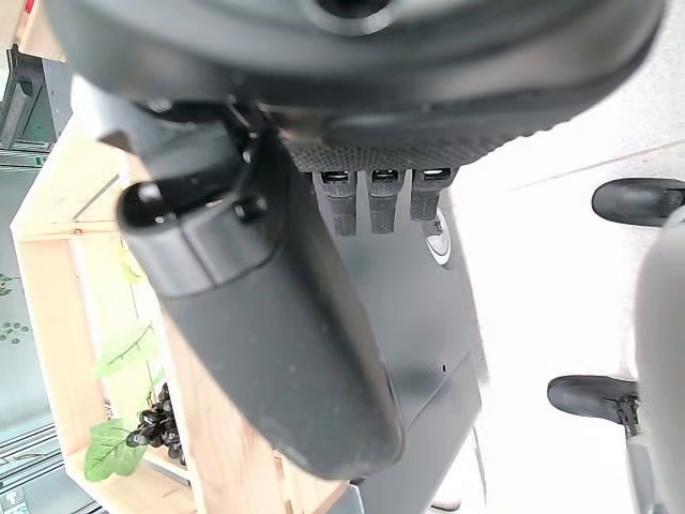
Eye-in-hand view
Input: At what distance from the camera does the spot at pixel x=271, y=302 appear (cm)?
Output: 6.7 cm.
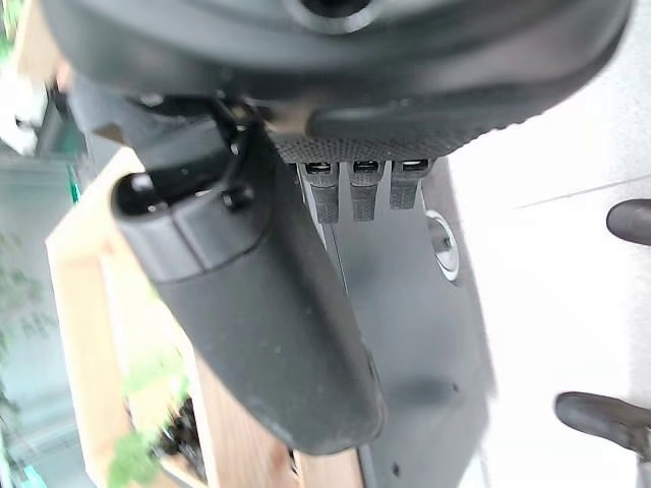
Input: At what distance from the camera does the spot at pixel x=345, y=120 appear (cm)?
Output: 6.2 cm.
